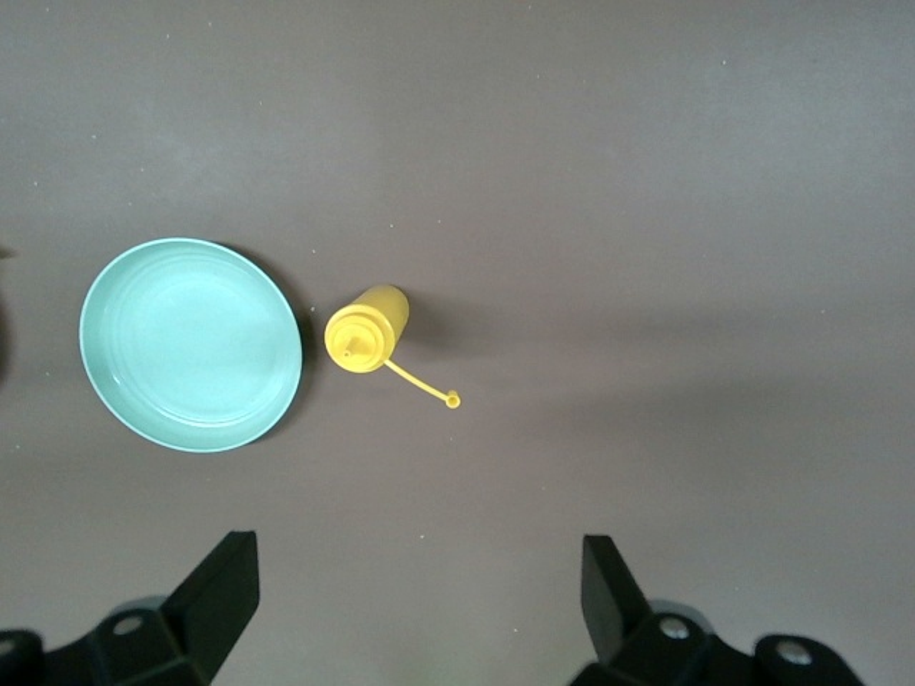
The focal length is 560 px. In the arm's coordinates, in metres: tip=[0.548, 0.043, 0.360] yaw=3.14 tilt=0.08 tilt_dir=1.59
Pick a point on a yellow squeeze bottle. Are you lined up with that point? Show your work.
Yellow squeeze bottle: pixel (363, 332)
Spot straight below the gripper: (444, 332)
Gap right in the picture ≈ -0.051 m
Gap up in the picture ≈ 0.028 m
Picture right, in the arm's axes = (cos(yaw), sin(yaw)) = (cos(3.14), sin(3.14)) = (-1.000, 0.002)
Picture up, in the arm's axes = (-sin(yaw), cos(yaw)) = (-0.002, -1.000)
Move = gap right × picture right + gap up × picture up = -0.051 × (-1.000, 0.002) + 0.028 × (-0.002, -1.000) = (0.051, -0.028) m
New position = tip + move = (0.548, 0.043) + (0.051, -0.028) = (0.599, 0.015) m
Length of the move = √(0.051² + (-0.028)²) = 0.058 m
Lined up (within 0.02 m)? 0.058 ≥ 0.02, so no
